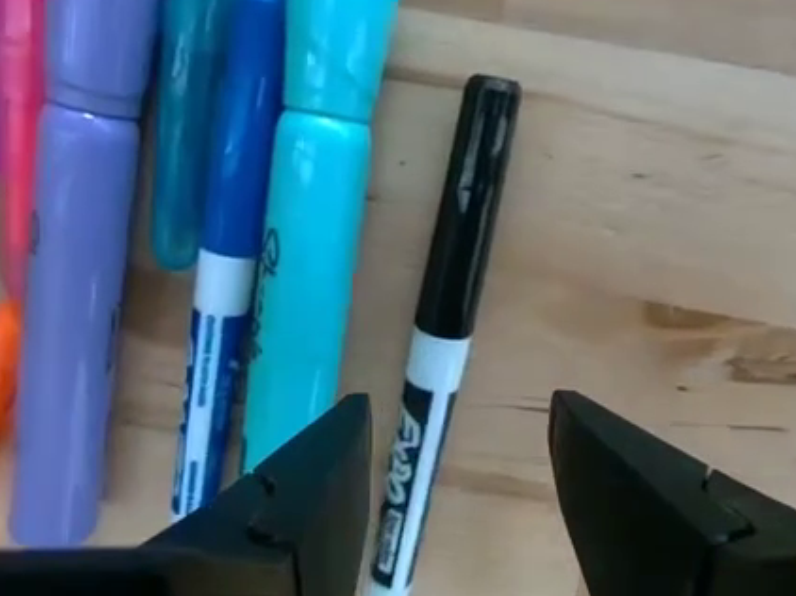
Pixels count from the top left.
(1) Cropping slivers off the image's lower edge, which object is lost sooner, the light blue marker near column 314, row 217 or the black-capped white marker near column 436, row 331?
A: the black-capped white marker
B: the light blue marker
Solution: A
(2) Claim one: the light blue marker near column 314, row 217 sits left of the black-capped white marker near column 436, row 331. Claim two: the light blue marker near column 314, row 217 sits right of the black-capped white marker near column 436, row 331. Which claim is false, the second claim or the first claim?
A: the first claim
B: the second claim
Solution: B
(3) To shift a digital zoom from framing the light blue marker near column 314, row 217 to framing the black-capped white marker near column 436, row 331, which horizontal direction must the view pan in the image, left or right?
A: right
B: left
Solution: A
(4) Sweeping upward from the bottom border of the picture, would the light blue marker near column 314, row 217 be reached after the black-capped white marker near column 436, row 331?
A: yes
B: no
Solution: A
